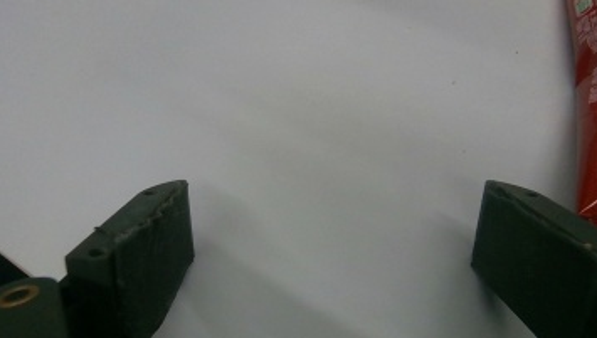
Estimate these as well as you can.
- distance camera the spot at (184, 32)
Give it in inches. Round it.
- Roughly 6 inches
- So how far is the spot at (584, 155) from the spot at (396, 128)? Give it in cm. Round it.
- Roughly 5 centimetres
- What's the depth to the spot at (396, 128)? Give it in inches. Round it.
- Roughly 5 inches
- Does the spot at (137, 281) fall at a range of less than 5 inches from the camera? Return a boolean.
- True
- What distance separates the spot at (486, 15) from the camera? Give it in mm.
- Roughly 151 millimetres
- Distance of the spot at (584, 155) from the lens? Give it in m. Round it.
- Roughly 0.10 metres
